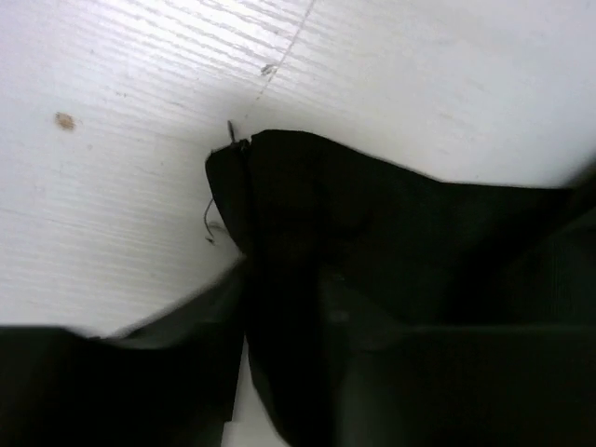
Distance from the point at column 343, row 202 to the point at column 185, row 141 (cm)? 6.2 centimeters.
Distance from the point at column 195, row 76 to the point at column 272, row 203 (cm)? 5.1 centimeters.
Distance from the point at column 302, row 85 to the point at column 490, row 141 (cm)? 8.3 centimeters.
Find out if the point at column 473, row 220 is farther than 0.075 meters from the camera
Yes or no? Yes.
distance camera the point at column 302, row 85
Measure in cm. 13.1 centimeters.
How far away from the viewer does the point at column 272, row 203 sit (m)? 0.131 meters.
